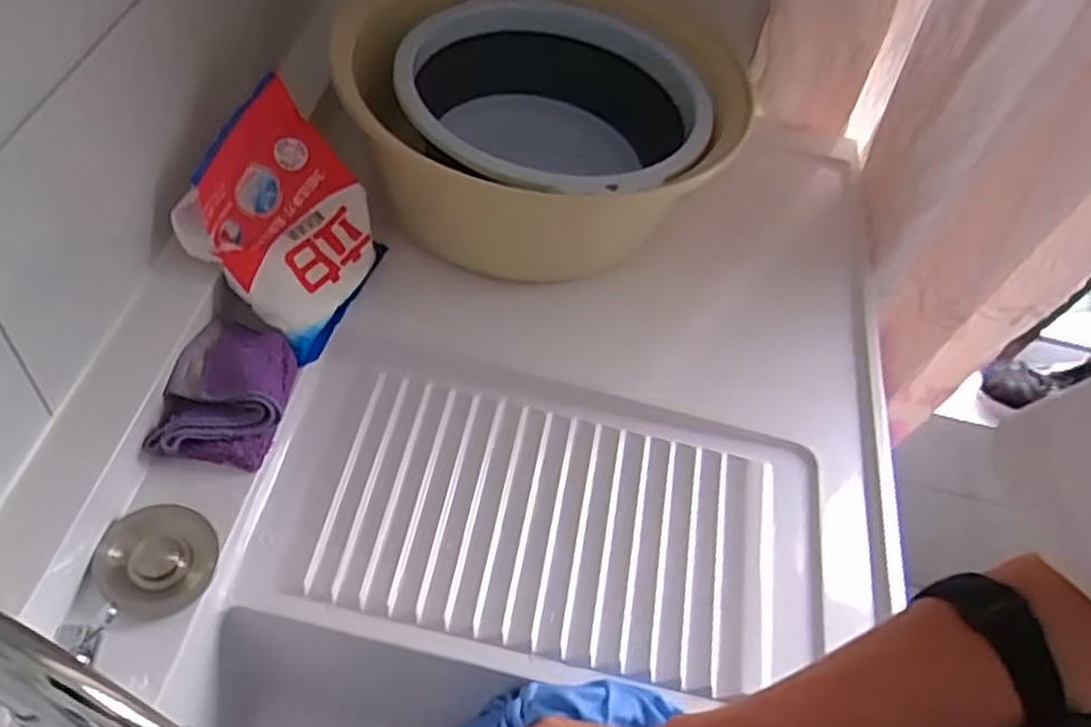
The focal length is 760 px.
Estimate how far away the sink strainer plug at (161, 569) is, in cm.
54.0
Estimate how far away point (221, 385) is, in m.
0.580
